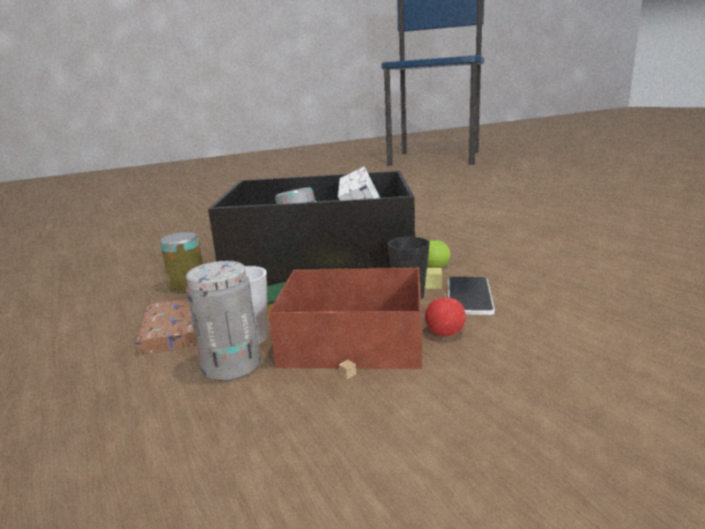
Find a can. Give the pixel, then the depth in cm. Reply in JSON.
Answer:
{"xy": [295, 196], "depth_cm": 107.6}

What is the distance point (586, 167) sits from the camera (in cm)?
204.0

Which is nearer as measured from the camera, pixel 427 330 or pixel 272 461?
pixel 272 461

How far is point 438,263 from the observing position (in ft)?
3.38

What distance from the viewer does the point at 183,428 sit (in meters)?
0.60

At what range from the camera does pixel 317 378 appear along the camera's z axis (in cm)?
68.8

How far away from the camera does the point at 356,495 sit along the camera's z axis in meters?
0.49

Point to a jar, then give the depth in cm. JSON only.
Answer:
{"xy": [223, 320], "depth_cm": 65.9}

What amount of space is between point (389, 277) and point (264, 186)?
1.777ft

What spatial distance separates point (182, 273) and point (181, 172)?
5.677 feet

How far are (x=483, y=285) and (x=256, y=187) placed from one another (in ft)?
2.03

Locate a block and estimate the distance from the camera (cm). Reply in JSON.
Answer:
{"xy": [434, 279], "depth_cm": 94.6}

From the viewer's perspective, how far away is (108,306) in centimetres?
96.9

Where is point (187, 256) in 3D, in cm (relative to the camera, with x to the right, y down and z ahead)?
(-32.9, -1.7, 98.6)

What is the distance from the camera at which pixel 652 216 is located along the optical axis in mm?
1325

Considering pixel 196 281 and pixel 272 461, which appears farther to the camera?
pixel 196 281

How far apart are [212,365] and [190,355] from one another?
0.340ft

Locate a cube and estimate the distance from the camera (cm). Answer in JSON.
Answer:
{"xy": [347, 369], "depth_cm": 67.9}

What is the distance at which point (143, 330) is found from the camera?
804 mm

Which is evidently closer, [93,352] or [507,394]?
[507,394]

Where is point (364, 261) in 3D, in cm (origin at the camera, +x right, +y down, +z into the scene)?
(2.4, -0.6, 99.6)
